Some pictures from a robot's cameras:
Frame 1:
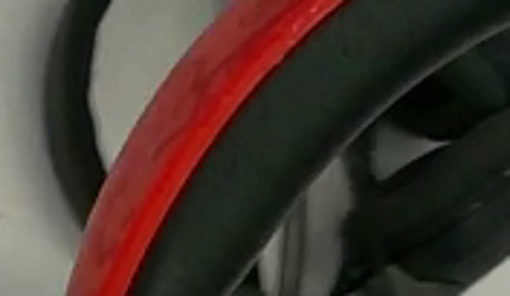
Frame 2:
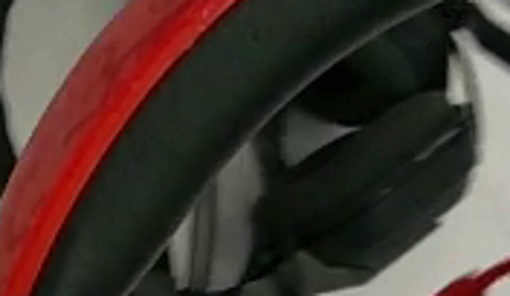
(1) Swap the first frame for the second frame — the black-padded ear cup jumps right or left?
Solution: Left.
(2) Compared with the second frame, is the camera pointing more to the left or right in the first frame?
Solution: Left.
